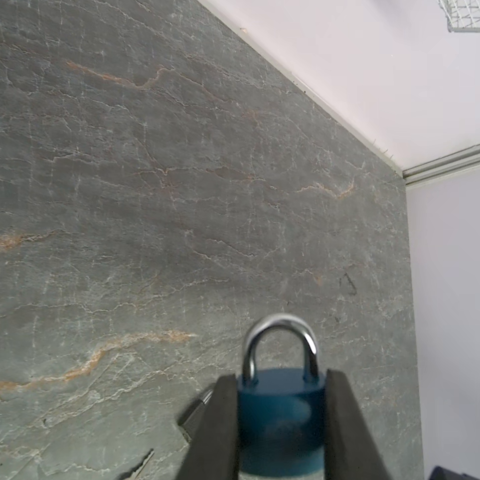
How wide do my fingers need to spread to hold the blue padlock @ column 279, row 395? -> Something like 2.1 centimeters.
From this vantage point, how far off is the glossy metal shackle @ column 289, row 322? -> About 9.0 centimeters.
